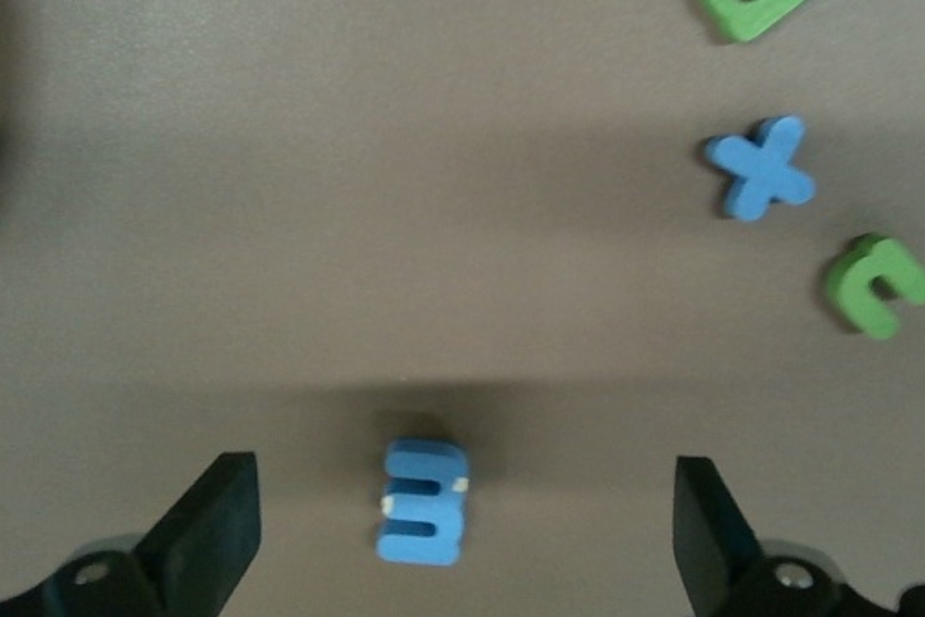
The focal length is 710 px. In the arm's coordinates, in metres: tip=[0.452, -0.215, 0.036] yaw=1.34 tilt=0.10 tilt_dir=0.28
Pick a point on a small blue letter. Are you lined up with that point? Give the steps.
Small blue letter: at (426, 502)
Where the gripper would land: (467, 415)
Offset right in the image ≈ -0.013 m
Offset up in the image ≈ -0.025 m
Image right, in the arm's axes = (cos(yaw), sin(yaw)) = (cos(1.34), sin(1.34)) = (0.229, 0.973)
Image up, in the arm's axes = (-sin(yaw), cos(yaw)) = (-0.973, 0.229)
Move = offset right * image right + offset up * image up = -0.013 * (0.229, 0.973) + (-0.025) * (-0.973, 0.229) = (0.021, -0.018) m
New position = tip + move = (0.452, -0.215) + (0.021, -0.018) = (0.473, -0.233) m
Distance to move = sqrt(0.021^2 + (-0.018)^2) = 0.028 m
Lined up (within 0.02 m)? 0.028 >= 0.02, so no
